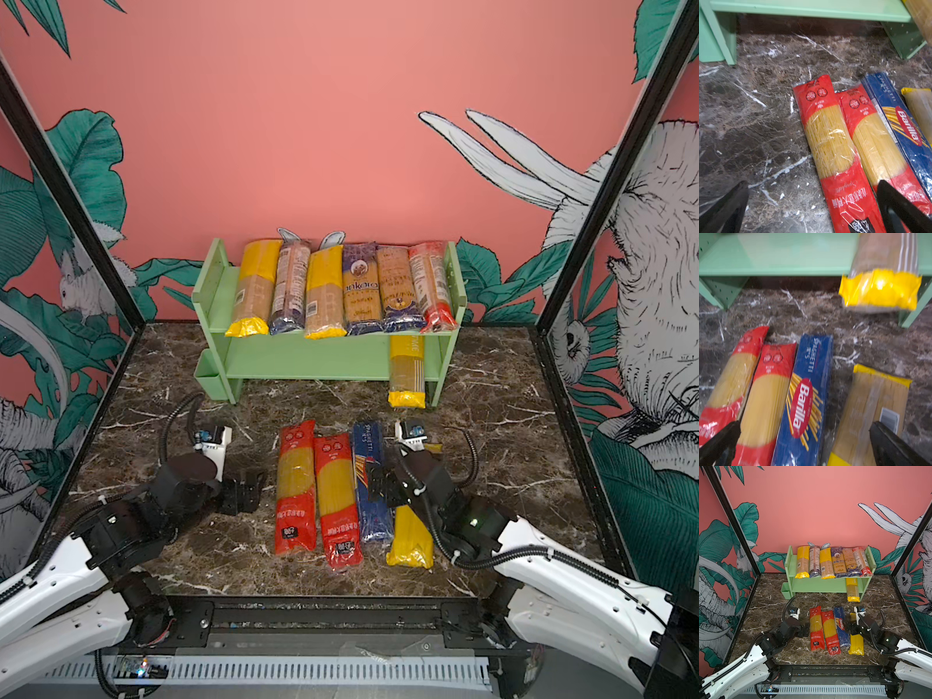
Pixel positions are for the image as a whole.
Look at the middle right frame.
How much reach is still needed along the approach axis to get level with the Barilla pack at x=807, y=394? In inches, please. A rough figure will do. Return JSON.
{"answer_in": 4}
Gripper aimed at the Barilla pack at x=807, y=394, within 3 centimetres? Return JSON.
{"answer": false}
